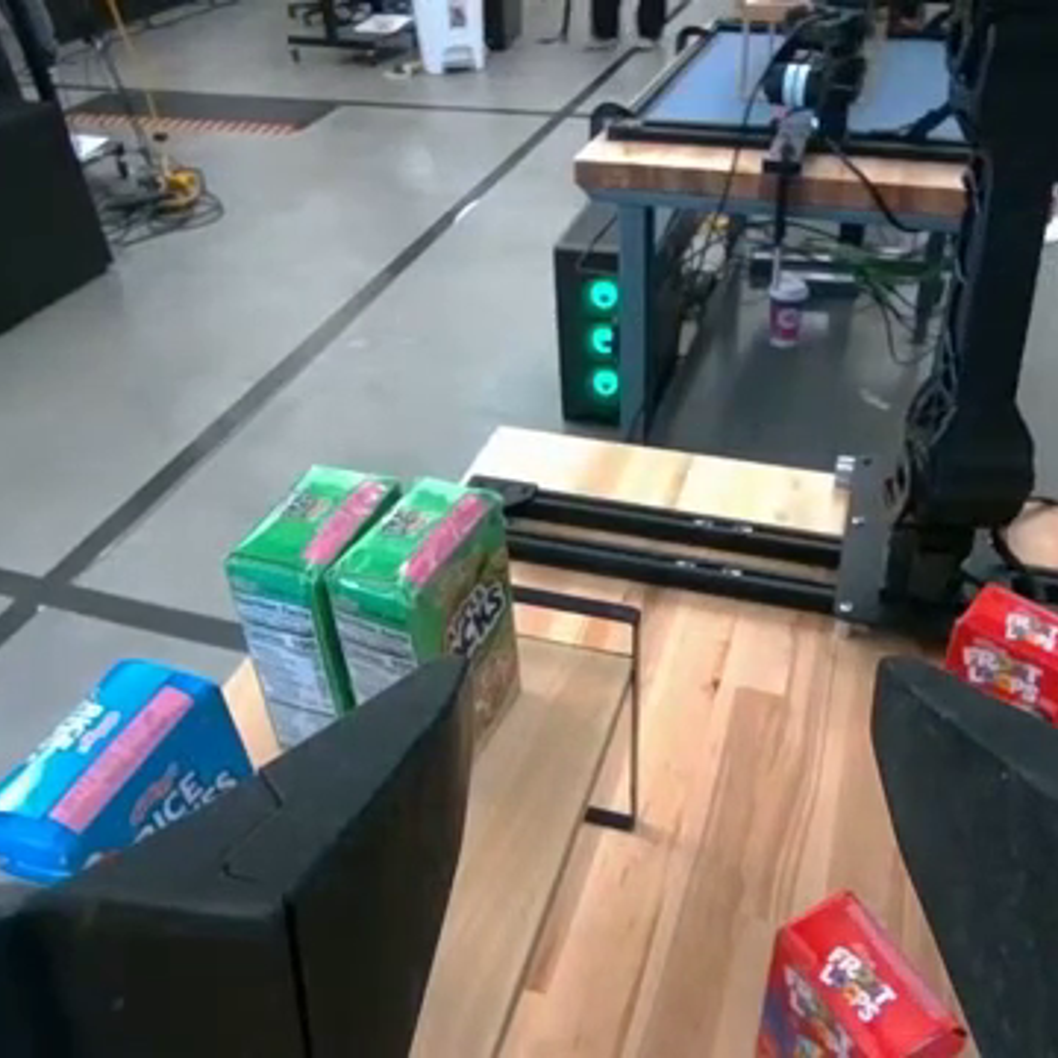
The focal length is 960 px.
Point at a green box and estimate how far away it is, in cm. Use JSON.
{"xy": [283, 559], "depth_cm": 37.0}
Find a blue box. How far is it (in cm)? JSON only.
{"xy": [139, 759], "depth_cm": 29.5}
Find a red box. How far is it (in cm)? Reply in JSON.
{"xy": [1021, 650], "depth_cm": 53.2}
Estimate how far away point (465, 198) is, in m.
3.942
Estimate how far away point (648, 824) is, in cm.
58.6
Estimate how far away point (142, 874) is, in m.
0.059
